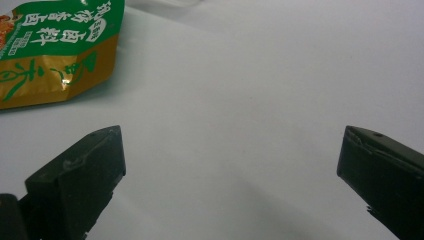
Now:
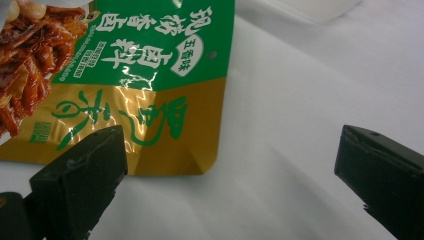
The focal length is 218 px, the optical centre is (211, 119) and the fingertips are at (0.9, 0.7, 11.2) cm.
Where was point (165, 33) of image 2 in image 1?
[79, 21]
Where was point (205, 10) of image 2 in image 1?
[106, 3]
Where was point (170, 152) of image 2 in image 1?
[88, 79]
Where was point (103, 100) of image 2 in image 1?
[36, 65]
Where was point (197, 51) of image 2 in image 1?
[102, 26]
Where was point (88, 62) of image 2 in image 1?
[19, 44]
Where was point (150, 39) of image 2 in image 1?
[68, 26]
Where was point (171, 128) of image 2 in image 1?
[88, 68]
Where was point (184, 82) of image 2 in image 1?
[94, 44]
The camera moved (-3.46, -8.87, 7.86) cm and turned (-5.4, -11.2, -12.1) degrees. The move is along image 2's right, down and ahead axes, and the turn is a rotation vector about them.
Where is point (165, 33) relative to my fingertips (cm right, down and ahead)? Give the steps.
In image 1: (79, 21)
Lens distortion: small
Corrected for the turn = (79, 21) rotated by (5.4, 11.2, 12.1) degrees = (150, -16)
Shift in y = -16 - 33 = -49 px
Pixels from centre = -16 - 119 = -135 px
Depth = (focal length · move down - pixels from centre · move ahead) / shift = (218 · (-8.87) - (-135) · 7.86) / (-49) = (-1933.66 - (-1061.1)) / (-49) = -872.56 / (-49) = 17.8 cm
Right of the camera = (x - centre x) · depth / focal length = (165 - 211) · 17.8 / 218 = -3.8 cm
Down from the camera = (y - centre y) · depth / focal length = (33 - 119) · 17.8 / 218 = -7.0 cm
From the fingertips = (right, down, depth) - fingertips = (-3.8, -7.0, 17.8) - (0.9, 0.7, 11.2) = (-4.7, -7.7, 6.6) cm
Would closing now pinch that exact spot? no
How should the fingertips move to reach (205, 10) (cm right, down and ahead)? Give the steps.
In image 1: (106, 3)
Lens distortion: small
Corrected for the turn = (106, 3) rotated by (5.4, 11.2, 12.1) degrees = (178, -32)
Shift in y = -32 - 10 = -42 px
Pixels from centre = -32 - 119 = -151 px
Depth = (focal length · move down - pixels from centre · move ahead) / shift = (218 · (-8.87) - (-151) · 7.86) / (-42) = (-1933.66 - (-1186.86)) / (-42) = -746.8 / (-42) = 17.8 cm
Right of the camera = (x - centre x) · depth / focal length = (205 - 211) · 17.8 / 218 = -0.5 cm
Down from the camera = (y - centre y) · depth / focal length = (10 - 119) · 17.8 / 218 = -8.9 cm
From the fingertips = (right, down, depth) - fingertips = (-0.5, -8.9, 17.8) - (0.9, 0.7, 11.2) = (-1.4, -9.6, 6.6) cm
Would closing now pinch that exact spot? no
